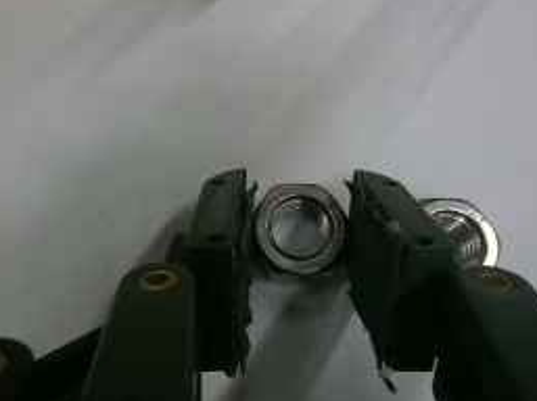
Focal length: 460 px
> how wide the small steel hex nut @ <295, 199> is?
1.8 cm
